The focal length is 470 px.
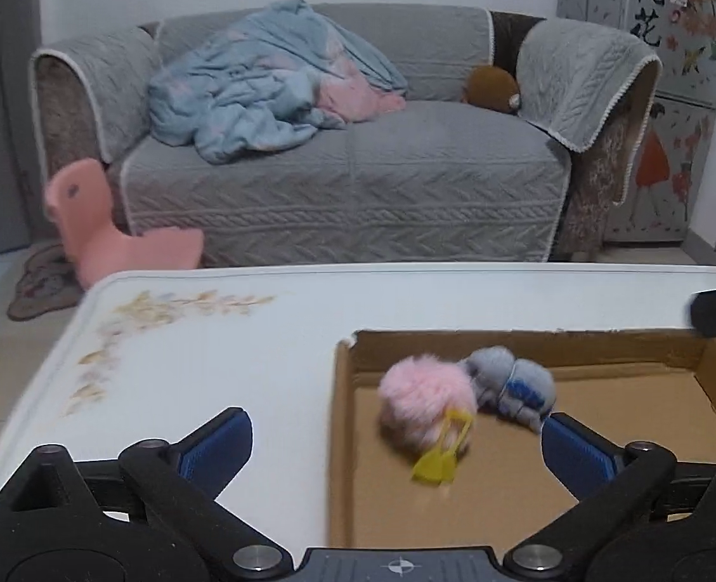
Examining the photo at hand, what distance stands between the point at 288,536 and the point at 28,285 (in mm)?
1618

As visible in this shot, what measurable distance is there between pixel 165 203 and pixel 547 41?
116.0 cm

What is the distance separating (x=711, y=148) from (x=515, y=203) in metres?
0.927

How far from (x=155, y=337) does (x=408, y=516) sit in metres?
0.281

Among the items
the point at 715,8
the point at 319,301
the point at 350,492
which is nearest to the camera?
the point at 350,492

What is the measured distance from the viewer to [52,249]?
5.264 ft

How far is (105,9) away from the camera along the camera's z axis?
54.08 inches

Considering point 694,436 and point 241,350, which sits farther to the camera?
point 241,350

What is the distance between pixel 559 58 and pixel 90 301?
4.105 feet

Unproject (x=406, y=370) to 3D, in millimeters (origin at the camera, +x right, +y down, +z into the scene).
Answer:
(31, 50, 299)

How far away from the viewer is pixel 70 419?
32.4 centimetres

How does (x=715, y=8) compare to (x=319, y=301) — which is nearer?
(x=319, y=301)

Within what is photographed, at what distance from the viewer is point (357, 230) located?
46.10 inches

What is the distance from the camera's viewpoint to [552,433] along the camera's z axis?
0.411 feet

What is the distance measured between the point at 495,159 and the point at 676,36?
817mm

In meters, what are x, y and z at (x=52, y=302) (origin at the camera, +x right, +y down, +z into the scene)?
(-0.991, 0.028, 1.306)

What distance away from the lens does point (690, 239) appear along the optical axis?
149.0 centimetres

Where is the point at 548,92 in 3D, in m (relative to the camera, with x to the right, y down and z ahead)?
(0.523, -0.564, 1.172)

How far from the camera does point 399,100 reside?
1408 millimetres

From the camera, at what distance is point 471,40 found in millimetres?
1443

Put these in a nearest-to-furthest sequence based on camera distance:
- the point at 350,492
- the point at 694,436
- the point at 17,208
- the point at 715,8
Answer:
the point at 350,492 → the point at 694,436 → the point at 715,8 → the point at 17,208

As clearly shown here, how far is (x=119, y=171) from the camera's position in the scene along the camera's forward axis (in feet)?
3.519

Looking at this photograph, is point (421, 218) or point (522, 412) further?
point (421, 218)
